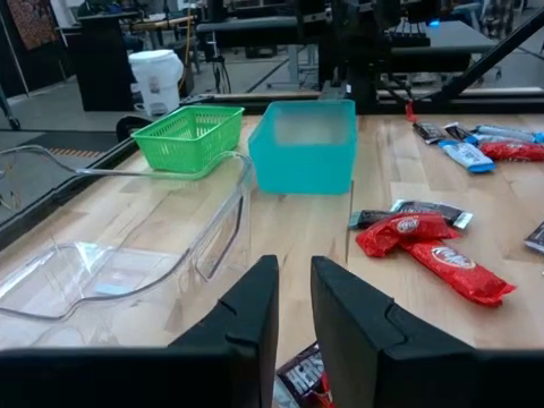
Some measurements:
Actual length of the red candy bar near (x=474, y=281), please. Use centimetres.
Looks like 8.1 cm.
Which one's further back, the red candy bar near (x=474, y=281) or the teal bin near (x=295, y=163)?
I'd go with the teal bin.
